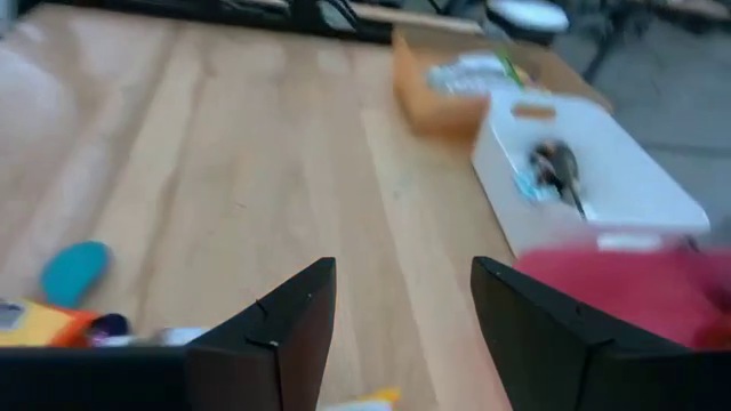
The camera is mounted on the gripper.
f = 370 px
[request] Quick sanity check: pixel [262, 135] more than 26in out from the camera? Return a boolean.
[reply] False
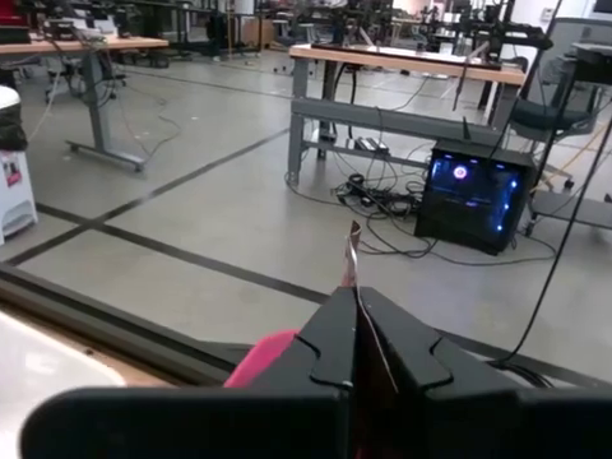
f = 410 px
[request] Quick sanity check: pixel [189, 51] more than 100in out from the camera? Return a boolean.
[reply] True
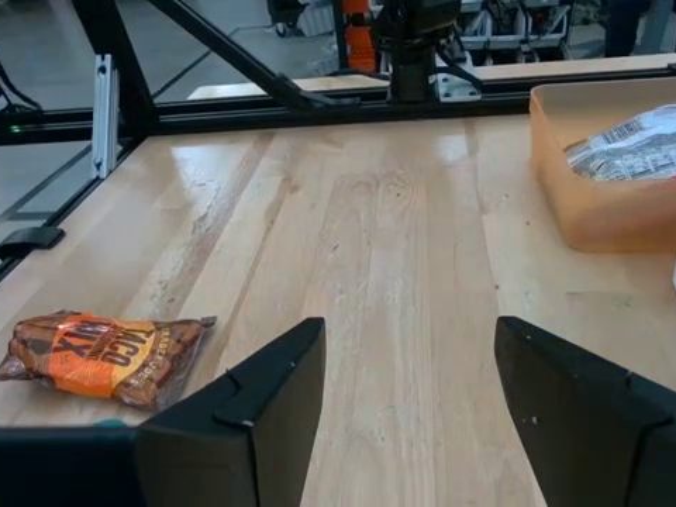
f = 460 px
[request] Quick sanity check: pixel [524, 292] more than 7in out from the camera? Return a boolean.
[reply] True
